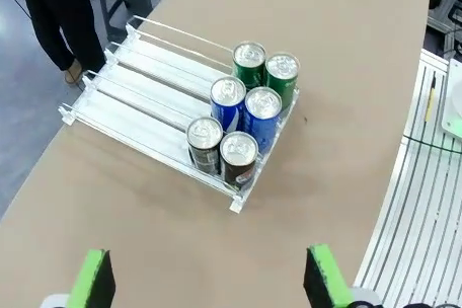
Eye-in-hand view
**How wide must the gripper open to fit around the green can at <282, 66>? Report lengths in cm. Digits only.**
4.6

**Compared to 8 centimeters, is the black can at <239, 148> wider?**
No.

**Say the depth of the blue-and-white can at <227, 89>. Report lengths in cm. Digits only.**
52.1

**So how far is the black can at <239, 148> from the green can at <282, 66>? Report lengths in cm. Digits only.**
14.5

